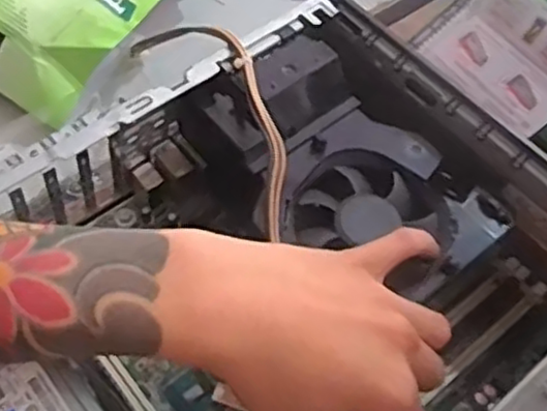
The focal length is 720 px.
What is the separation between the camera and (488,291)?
0.440 m

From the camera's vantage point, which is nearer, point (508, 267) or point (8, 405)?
point (8, 405)

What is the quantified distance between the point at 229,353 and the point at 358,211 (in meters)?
0.132

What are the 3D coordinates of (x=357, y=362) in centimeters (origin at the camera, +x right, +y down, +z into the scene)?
(3.3, 6.3, 30.4)

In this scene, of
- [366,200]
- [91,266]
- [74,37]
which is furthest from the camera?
[74,37]

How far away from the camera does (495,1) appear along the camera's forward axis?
0.486 m

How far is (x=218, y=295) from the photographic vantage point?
0.290 meters

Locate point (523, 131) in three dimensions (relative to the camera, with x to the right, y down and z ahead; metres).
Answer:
(0.160, -0.048, 0.480)

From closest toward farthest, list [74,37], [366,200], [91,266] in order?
[91,266] < [366,200] < [74,37]

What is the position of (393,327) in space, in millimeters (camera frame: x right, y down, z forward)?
(49, 51, 316)

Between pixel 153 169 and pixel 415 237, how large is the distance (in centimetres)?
17.7

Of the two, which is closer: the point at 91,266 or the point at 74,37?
the point at 91,266

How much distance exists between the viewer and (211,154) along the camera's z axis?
0.436m

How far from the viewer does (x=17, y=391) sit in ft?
0.981

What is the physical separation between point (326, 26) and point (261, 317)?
20.9cm

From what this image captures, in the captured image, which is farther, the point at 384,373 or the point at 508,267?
the point at 508,267

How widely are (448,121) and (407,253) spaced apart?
0.316 ft

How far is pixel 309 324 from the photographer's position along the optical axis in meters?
0.301

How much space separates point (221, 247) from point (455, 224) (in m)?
0.150

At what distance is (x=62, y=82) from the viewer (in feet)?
1.521

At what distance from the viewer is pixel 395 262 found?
355 millimetres

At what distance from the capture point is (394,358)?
30.7cm

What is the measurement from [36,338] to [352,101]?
0.756 feet
